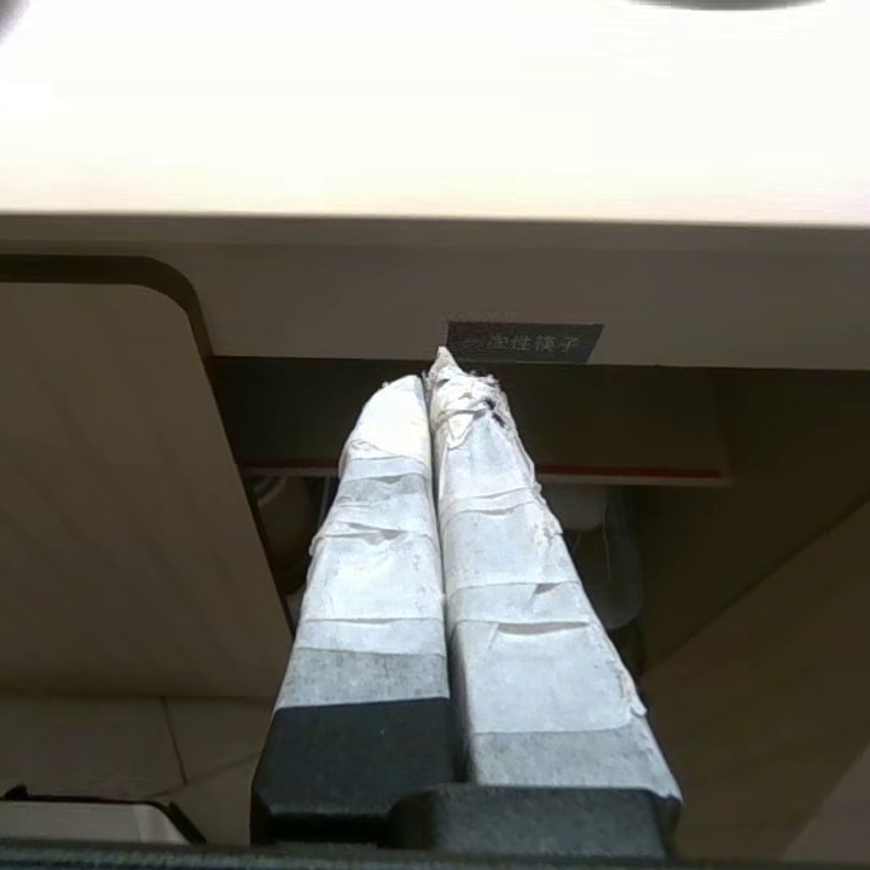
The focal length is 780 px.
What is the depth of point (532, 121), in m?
0.295
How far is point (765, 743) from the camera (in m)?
0.641
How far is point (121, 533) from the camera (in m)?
0.554
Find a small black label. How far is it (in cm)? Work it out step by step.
Location: (525, 342)
Edges: (445, 342), (596, 344)
Apparent size = √((596 - 445)² + (344 - 342)²) = 151 px
Physical size ≈ 7.0 cm
Distance from the camera = focal length × physical size / apparent size = 780 × 7.0 / 151 = 36.2 cm
